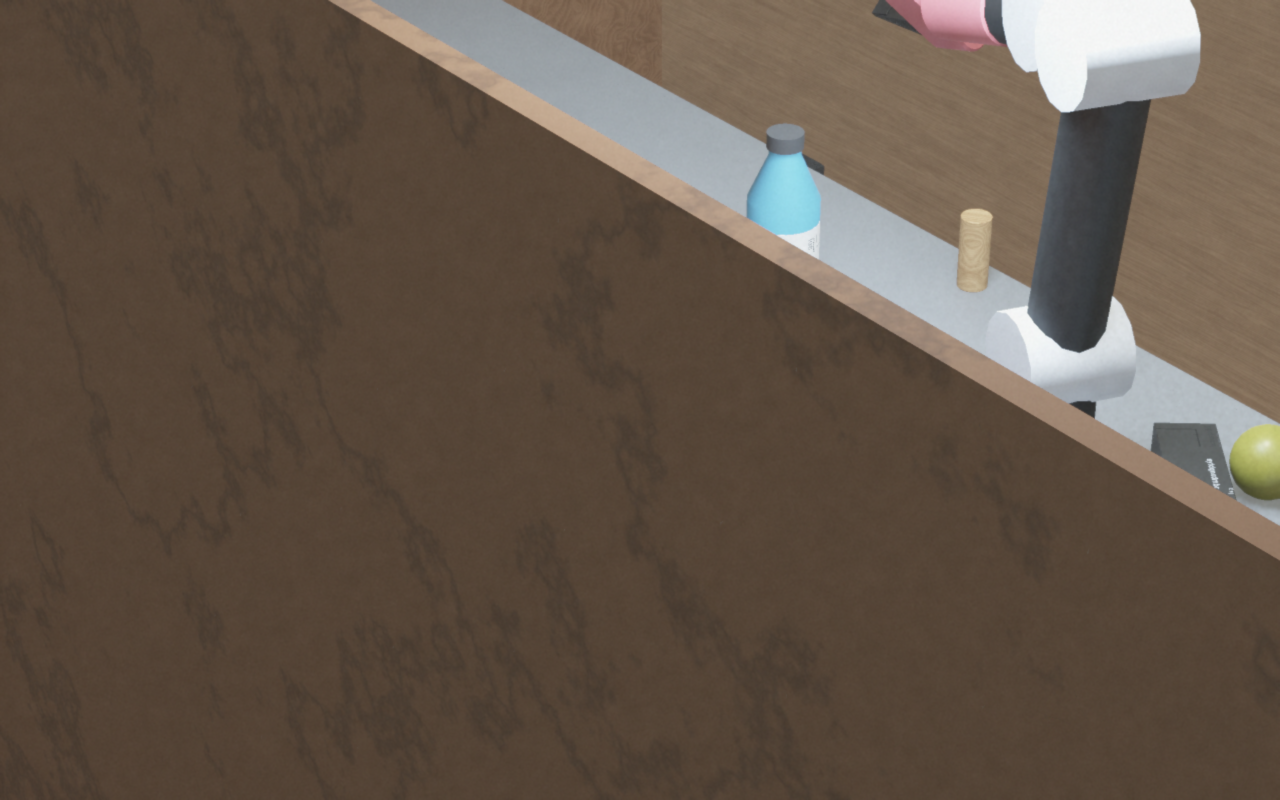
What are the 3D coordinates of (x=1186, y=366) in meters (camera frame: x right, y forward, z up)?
(0.795, 4.024, 0.049)

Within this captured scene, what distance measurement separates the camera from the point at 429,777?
1919 millimetres

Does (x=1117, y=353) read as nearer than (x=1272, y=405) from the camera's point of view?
Yes

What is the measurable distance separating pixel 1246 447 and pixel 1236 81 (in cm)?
295.5

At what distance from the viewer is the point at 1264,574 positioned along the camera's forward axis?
117.2 centimetres

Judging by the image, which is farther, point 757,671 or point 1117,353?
point 1117,353

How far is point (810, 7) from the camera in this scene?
5.162m

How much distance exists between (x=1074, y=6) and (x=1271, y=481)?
0.430m

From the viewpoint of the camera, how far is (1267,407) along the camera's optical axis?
3.925 metres

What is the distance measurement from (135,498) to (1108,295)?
0.788 m

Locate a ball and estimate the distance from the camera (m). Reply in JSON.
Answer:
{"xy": [1257, 462], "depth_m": 2.036}

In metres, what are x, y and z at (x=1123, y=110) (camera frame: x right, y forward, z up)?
(0.323, 1.845, 0.193)

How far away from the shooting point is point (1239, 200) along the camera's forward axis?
14.693 ft

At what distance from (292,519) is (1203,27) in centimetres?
345.1

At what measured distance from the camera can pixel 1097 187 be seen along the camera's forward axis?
1.885 m

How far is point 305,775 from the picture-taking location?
2099 mm

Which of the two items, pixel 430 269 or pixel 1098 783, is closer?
pixel 1098 783

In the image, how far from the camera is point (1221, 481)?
201.7cm
